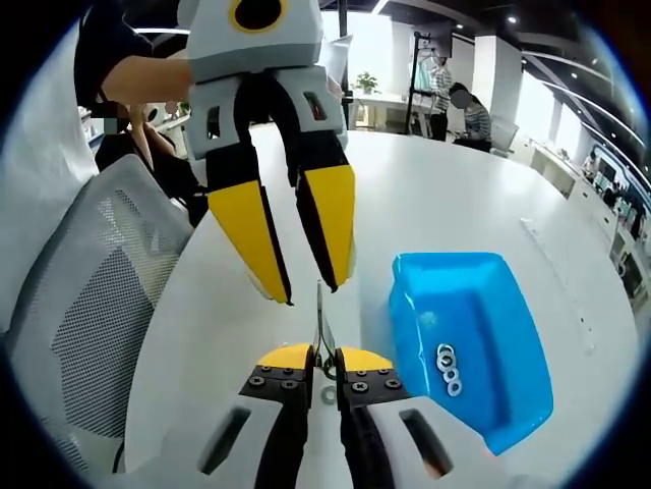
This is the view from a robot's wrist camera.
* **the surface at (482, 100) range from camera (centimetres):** 234.5
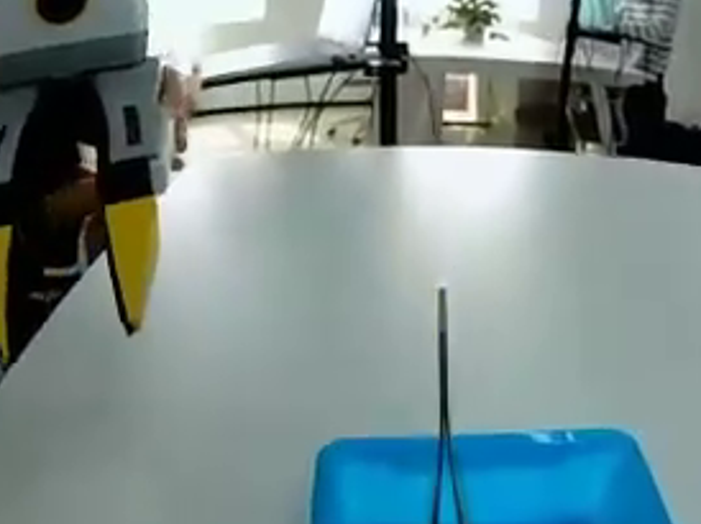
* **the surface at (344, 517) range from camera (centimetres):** 19.2
